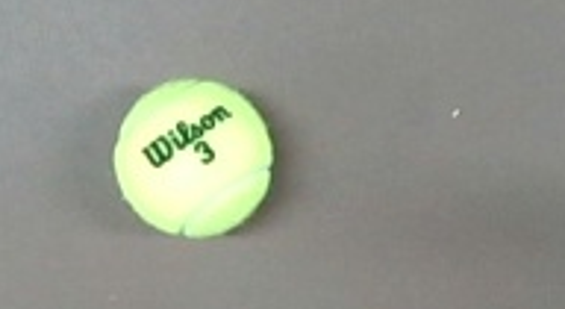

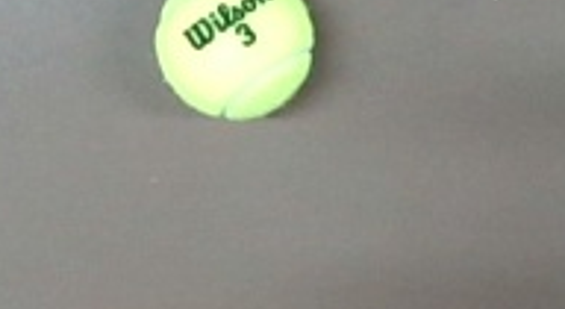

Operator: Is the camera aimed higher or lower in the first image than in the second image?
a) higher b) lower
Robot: a)
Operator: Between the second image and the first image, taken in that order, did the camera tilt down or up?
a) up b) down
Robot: a)
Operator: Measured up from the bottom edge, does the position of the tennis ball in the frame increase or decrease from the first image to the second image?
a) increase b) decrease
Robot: a)
